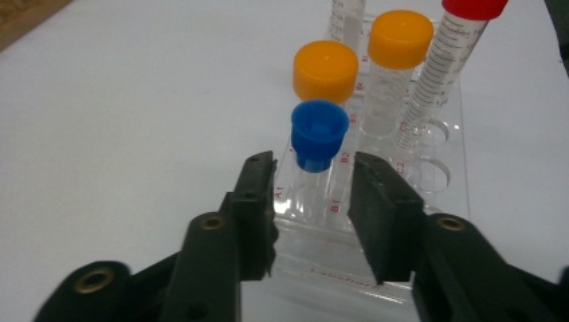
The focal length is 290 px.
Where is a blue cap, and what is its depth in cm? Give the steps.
Location: (321, 122)
Opposite edges: (320, 99), (320, 171)
Span in the image = 171 − 99 = 72 px
Physical span ≈ 2.1 cm
Distance = focal length × physical span ÷ span in the image = 290 × 2.1 ÷ 72 = 8.5 cm
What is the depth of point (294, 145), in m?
0.088
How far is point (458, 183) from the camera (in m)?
0.197
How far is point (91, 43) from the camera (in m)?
0.317
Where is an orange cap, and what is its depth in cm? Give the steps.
Location: (325, 74)
Opposite edges: (295, 68), (356, 73)
Span in the image = √((356 − 295)² + (73 − 68)²) = 61 px
Physical span ≈ 1.9 cm
Distance = focal length × physical span ÷ span in the image = 290 × 1.9 ÷ 61 = 9.0 cm
